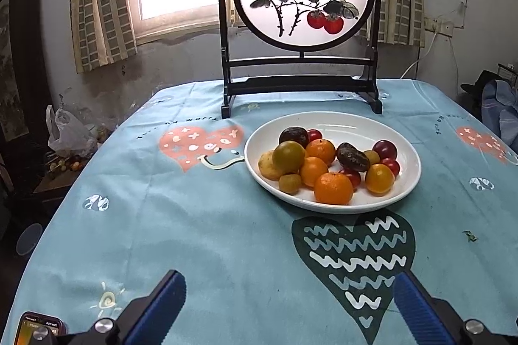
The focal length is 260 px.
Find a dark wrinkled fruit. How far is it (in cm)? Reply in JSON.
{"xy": [289, 132], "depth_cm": 37.2}
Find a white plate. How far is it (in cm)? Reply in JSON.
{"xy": [339, 128], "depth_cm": 45.6}
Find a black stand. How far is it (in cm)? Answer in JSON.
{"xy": [365, 86], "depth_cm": 58.0}
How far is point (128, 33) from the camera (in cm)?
82.1
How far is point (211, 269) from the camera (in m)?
0.254
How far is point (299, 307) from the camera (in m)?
0.225
